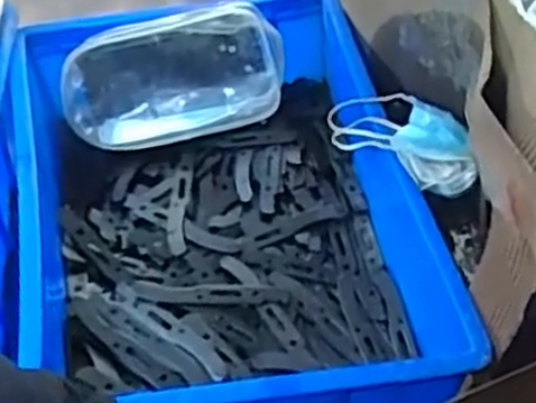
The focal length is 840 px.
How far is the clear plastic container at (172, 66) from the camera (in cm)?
79.5
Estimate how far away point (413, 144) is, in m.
0.662
